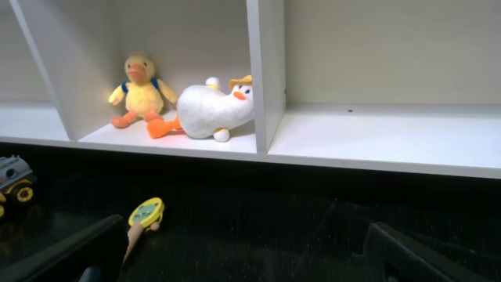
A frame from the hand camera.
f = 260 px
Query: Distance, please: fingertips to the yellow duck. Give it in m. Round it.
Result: 0.42m
